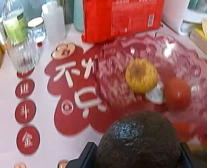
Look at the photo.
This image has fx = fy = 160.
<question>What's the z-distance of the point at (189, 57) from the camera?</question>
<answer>35.1 cm</answer>
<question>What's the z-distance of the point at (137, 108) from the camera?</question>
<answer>31.6 cm</answer>
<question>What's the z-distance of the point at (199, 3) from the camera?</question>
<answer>41.7 cm</answer>
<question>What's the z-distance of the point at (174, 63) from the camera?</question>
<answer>37.1 cm</answer>
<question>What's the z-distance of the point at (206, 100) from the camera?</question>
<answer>27.9 cm</answer>
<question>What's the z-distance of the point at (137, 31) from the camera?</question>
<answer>49.0 cm</answer>
